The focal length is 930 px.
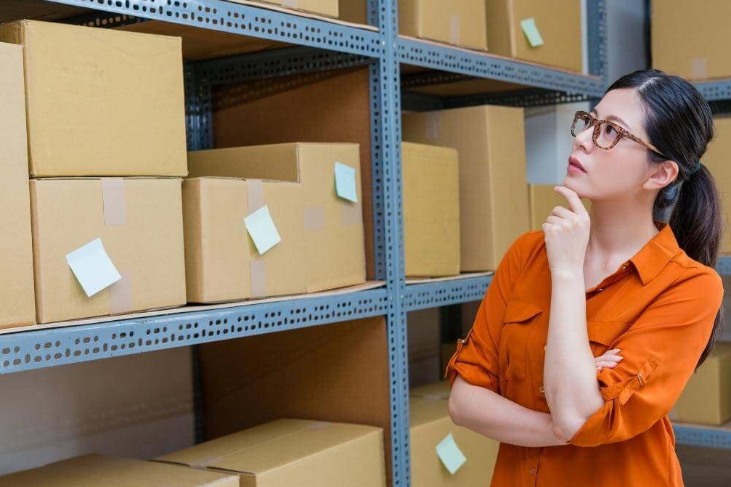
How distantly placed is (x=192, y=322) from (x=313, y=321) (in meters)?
0.35

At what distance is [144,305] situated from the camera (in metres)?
1.70

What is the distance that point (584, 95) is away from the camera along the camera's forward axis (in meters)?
3.10

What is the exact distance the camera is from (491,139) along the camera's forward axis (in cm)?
262

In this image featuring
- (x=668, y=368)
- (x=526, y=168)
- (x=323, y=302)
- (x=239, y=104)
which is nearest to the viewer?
(x=668, y=368)

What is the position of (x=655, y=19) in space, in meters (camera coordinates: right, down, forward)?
(1.00, -0.77, 3.20)

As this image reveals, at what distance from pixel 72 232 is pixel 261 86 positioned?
0.98m

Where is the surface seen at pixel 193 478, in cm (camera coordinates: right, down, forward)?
(-34, 47, 183)

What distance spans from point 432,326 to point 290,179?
4.39ft

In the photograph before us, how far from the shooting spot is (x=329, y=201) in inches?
83.4

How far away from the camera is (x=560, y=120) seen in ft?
10.5

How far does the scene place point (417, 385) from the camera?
3.18 m

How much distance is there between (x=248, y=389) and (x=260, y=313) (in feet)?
2.19

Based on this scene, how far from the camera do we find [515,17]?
2718mm

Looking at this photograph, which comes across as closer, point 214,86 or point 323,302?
point 323,302

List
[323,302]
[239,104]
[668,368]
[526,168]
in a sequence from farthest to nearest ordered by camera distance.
[526,168] > [239,104] > [323,302] > [668,368]

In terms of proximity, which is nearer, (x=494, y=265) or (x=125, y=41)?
(x=125, y=41)

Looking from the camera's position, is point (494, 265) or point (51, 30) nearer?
point (51, 30)

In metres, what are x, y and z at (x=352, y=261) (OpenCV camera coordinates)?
(-0.03, 0.04, 2.18)

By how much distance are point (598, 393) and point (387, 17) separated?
43.5 inches

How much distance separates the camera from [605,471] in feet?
5.30

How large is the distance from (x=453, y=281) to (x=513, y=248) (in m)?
0.63

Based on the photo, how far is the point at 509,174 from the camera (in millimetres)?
2697
